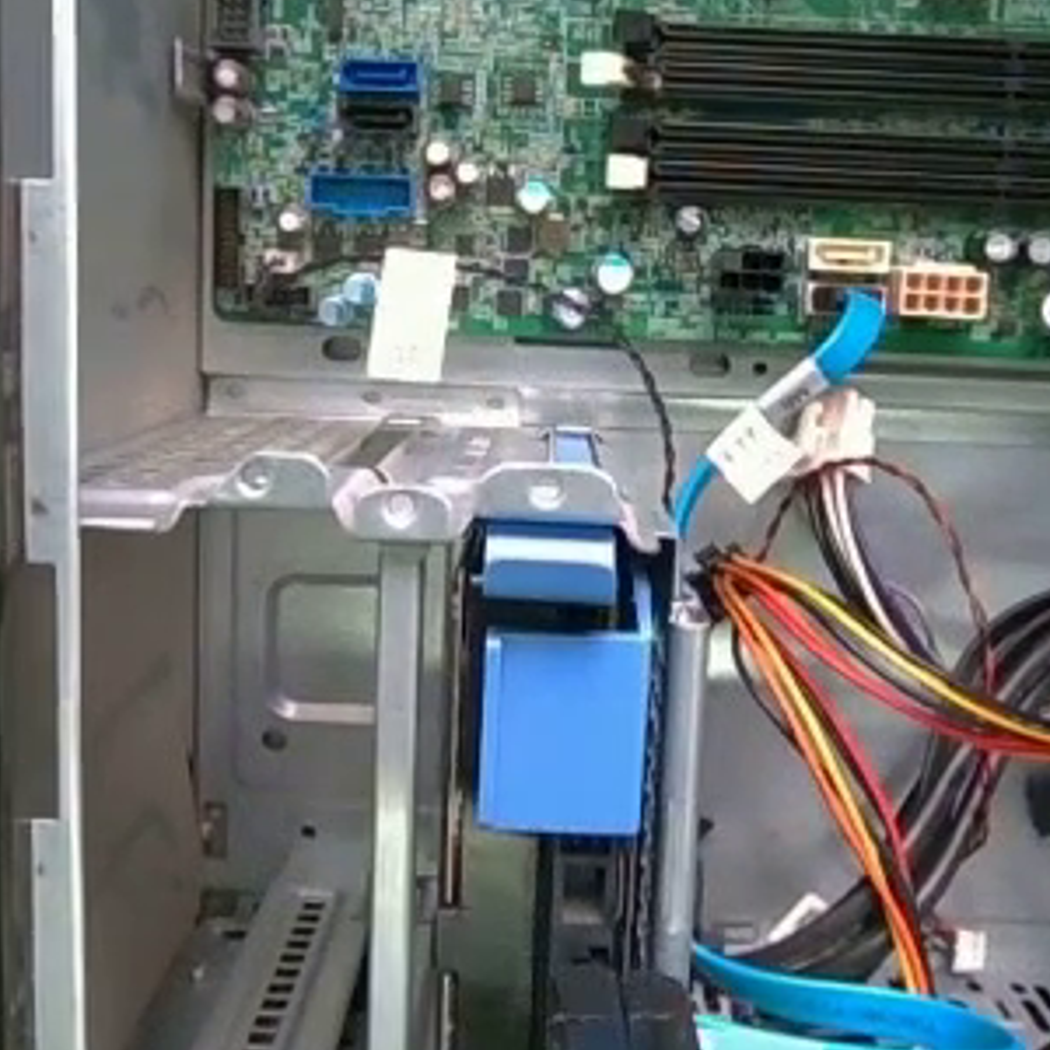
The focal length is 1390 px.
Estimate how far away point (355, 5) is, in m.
0.295
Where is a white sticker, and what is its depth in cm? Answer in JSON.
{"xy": [414, 274], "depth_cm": 24.9}
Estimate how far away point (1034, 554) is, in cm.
32.3
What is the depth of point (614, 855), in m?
0.182
